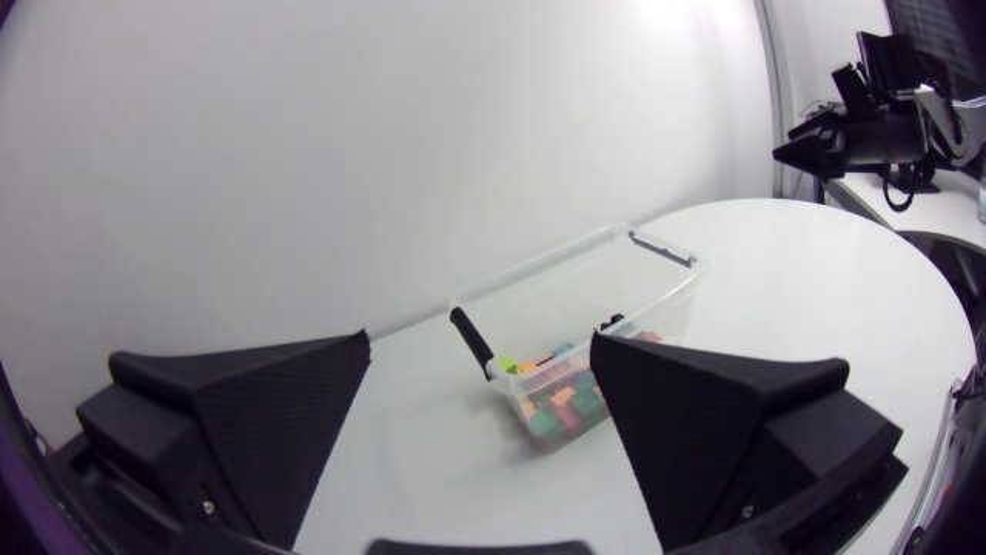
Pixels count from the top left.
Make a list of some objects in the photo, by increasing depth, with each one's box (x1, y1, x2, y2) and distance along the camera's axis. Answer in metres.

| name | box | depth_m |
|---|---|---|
| colorful toy block | [572, 370, 596, 390] | 0.330 |
| colorful toy block | [528, 409, 564, 439] | 0.345 |
| colorful toy block | [555, 404, 582, 432] | 0.347 |
| colorful toy block | [570, 388, 605, 424] | 0.359 |
| clear plastic storage box | [451, 225, 704, 449] | 0.484 |

